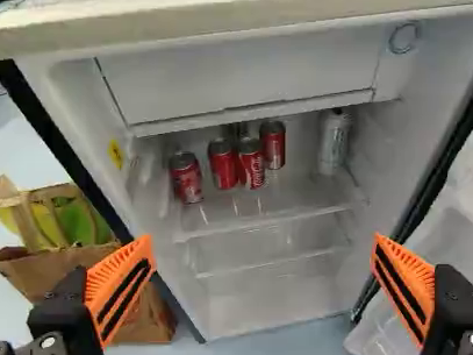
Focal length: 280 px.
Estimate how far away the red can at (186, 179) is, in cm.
57.6
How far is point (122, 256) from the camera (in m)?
0.151
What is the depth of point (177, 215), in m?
0.568
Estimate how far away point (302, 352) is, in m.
0.717
